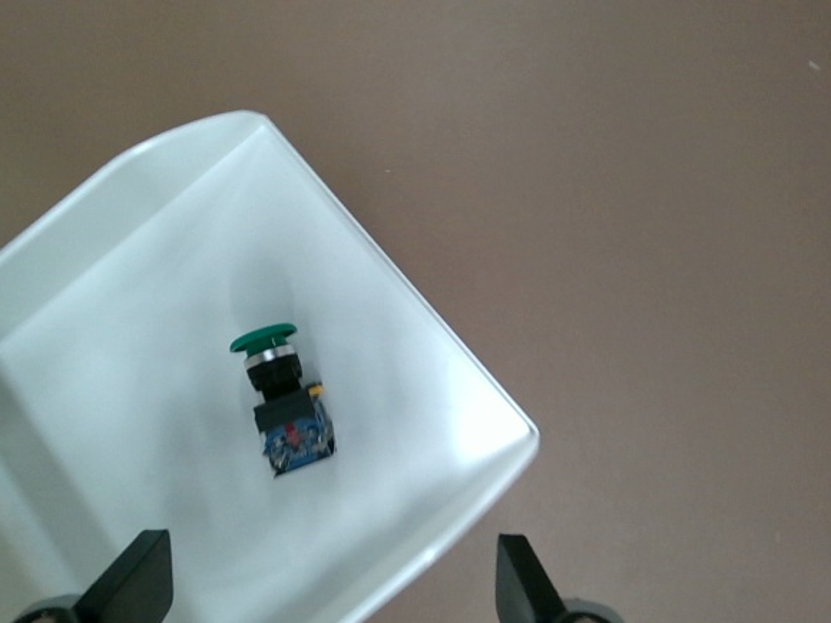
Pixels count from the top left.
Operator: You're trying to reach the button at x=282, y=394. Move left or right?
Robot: Left
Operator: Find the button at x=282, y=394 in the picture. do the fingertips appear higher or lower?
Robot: Lower
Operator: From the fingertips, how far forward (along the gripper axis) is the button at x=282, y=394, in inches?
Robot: 5.8 in
